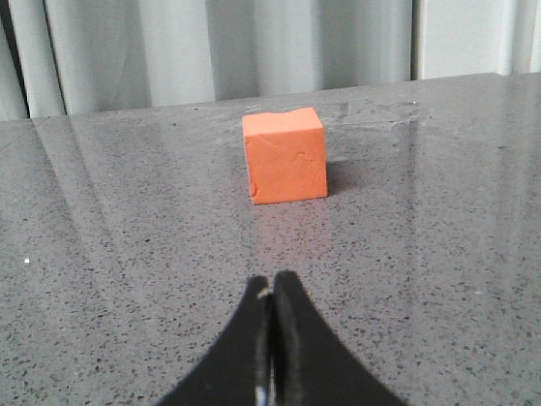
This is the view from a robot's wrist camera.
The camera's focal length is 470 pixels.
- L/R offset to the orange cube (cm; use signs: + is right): +0.8
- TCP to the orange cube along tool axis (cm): 24.1
